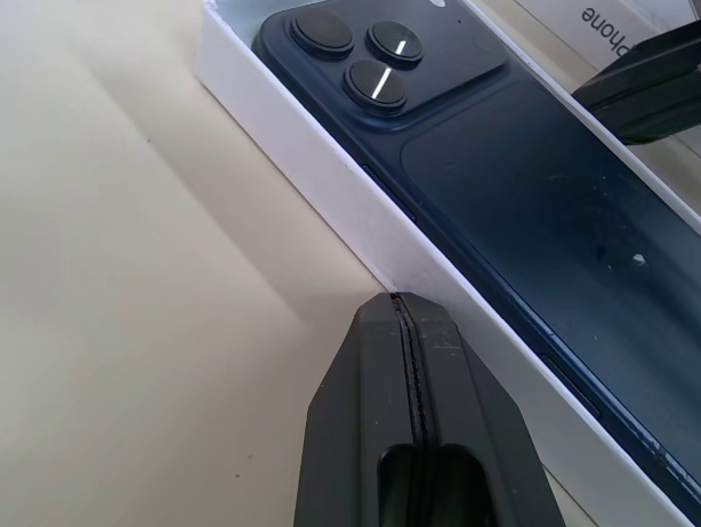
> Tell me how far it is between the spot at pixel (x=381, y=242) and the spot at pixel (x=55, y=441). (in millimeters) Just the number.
70
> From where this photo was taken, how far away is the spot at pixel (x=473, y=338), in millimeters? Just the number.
90
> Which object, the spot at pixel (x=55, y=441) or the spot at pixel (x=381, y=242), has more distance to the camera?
spot at pixel (x=381, y=242)
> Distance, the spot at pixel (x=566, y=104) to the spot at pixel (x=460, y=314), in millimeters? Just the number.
85
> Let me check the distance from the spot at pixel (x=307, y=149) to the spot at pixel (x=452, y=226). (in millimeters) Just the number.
37
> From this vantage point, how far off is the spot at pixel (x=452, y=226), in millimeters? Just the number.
93
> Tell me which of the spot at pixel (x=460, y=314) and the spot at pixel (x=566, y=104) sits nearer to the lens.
spot at pixel (x=460, y=314)
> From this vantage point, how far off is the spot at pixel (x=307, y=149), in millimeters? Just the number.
103
